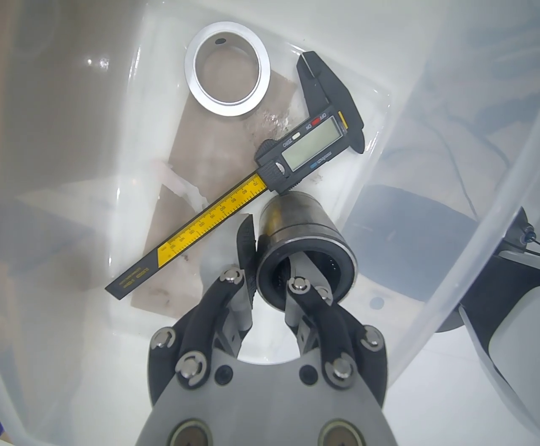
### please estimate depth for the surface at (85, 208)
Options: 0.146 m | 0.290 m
0.146 m

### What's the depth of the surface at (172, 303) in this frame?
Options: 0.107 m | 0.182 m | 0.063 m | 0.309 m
0.182 m

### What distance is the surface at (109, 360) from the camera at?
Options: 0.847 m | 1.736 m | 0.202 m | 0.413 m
0.202 m

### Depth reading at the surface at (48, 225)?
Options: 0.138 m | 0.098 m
0.138 m

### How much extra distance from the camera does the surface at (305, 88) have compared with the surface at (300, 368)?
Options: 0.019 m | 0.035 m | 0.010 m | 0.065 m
0.065 m

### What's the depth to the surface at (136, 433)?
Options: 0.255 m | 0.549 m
0.255 m

